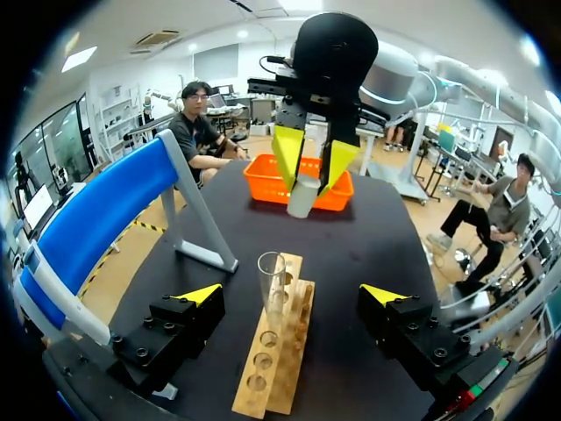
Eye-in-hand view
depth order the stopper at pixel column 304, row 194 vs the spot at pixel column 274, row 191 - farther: the spot at pixel column 274, row 191
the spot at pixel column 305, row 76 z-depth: 12.8 cm
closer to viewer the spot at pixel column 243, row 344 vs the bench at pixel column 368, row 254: the spot at pixel column 243, row 344
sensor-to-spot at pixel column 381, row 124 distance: 15.3 cm
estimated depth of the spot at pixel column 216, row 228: 30.1 cm
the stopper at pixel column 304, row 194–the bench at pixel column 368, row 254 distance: 34.5 cm
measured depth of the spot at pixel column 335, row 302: 31.2 cm
